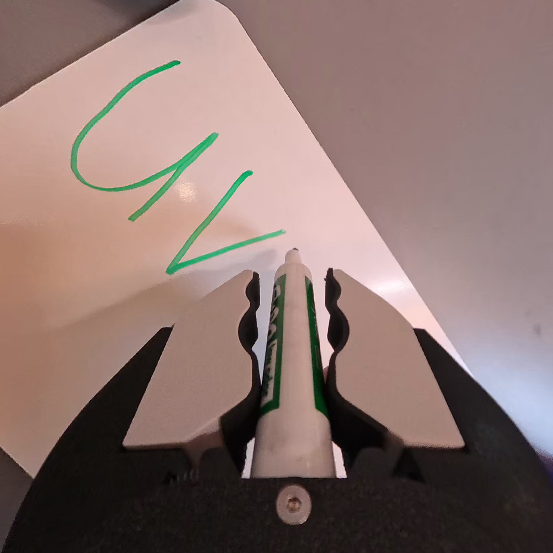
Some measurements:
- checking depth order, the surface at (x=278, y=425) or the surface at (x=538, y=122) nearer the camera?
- In the comparison between the surface at (x=278, y=425) and the surface at (x=538, y=122), the closer to the camera is the surface at (x=278, y=425).
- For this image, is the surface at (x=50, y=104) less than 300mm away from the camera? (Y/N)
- Y
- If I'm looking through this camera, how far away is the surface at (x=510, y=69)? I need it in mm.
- In camera coordinates, the surface at (x=510, y=69) has a depth of 197mm.
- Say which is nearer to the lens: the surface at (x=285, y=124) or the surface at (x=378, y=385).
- Weighing the surface at (x=285, y=124) against the surface at (x=378, y=385) for camera distance, the nearer is the surface at (x=378, y=385).
